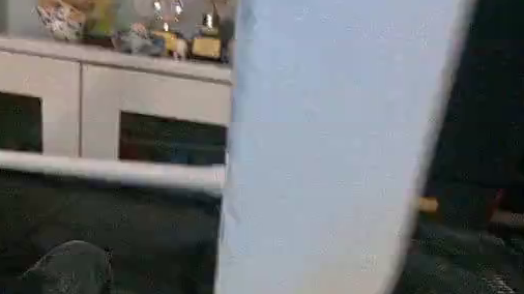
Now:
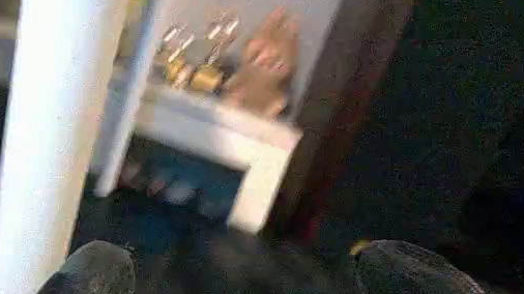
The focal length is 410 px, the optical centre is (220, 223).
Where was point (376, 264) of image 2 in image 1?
on the gripper
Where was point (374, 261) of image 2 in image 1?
on the gripper
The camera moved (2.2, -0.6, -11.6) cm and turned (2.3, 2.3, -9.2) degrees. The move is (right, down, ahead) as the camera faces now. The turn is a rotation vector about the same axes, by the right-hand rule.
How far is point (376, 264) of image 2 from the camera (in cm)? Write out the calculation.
In image 1: it moves with the camera, so can't triangulate
Depth by eye ≈ 8.9 cm
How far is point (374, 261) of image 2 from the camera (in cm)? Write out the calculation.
In image 1: it moves with the camera, so can't triangulate
Depth by eye ≈ 9.0 cm
